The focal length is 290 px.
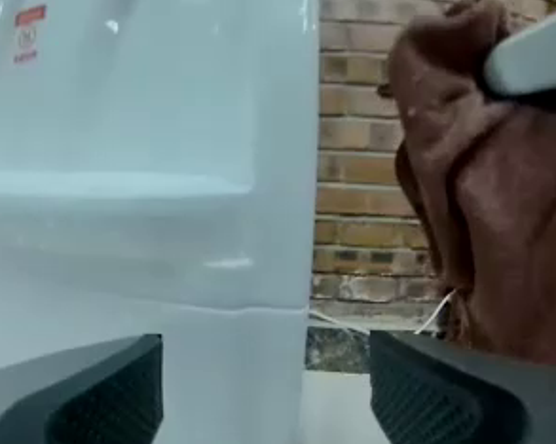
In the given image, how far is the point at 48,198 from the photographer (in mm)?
103

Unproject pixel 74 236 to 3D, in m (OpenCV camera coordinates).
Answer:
(-0.092, 0.008, 0.114)

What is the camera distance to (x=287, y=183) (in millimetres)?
123

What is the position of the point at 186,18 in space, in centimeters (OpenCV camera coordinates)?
(-5.0, -11.3, 13.1)

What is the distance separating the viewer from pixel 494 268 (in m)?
0.11

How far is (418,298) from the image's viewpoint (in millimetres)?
557

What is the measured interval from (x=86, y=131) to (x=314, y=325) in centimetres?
54.4

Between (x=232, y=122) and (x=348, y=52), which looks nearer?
(x=232, y=122)

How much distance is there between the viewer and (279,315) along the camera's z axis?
138 millimetres

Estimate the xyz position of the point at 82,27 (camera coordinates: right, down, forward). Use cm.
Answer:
(-12.5, -12.3, 13.6)

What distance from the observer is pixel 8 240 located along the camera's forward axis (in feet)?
0.40

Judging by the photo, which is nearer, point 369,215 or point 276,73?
point 276,73

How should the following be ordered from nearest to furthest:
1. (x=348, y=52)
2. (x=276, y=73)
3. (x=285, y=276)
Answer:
(x=276, y=73) → (x=285, y=276) → (x=348, y=52)

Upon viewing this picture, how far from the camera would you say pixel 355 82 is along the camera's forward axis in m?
0.47

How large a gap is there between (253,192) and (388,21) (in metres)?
0.52

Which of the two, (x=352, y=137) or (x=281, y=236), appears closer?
(x=281, y=236)

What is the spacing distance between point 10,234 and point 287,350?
161mm

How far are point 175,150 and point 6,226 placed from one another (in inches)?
4.02

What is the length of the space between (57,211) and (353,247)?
1.660 ft

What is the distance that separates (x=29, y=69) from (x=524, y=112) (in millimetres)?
297

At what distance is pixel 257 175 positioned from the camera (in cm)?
12.3

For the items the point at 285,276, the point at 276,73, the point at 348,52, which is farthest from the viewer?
the point at 348,52

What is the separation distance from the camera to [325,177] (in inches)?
20.48
